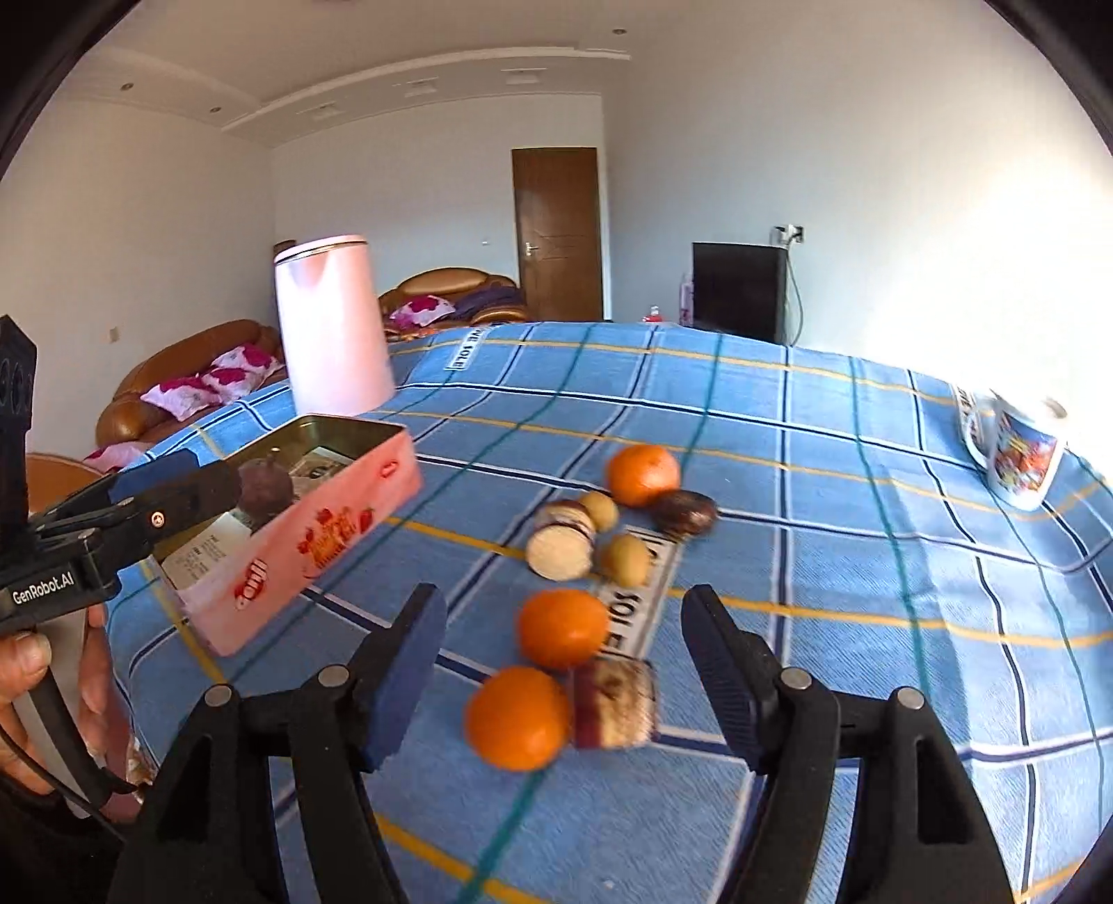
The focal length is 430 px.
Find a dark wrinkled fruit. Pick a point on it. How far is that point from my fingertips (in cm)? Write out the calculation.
Where the fingertips would meet: pixel (565, 597), depth ≈ 12.9 cm
Dark wrinkled fruit: pixel (682, 513), depth ≈ 23.1 cm
Forward = object depth - fingertip depth = 23.1 - 12.9 = 10.2 cm
Right of the fingertips ≈ 6.6 cm
Down from the fingertips ≈ -1.7 cm
Total distance = sqrt(forward^2 + right^2 + down^2) = sqrt(10.2^2 + 6.6^2 + (-1.7)^2) = 12.3 cm
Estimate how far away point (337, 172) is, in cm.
304.5
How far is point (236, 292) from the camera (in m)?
2.713
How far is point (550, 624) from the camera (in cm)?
16.1
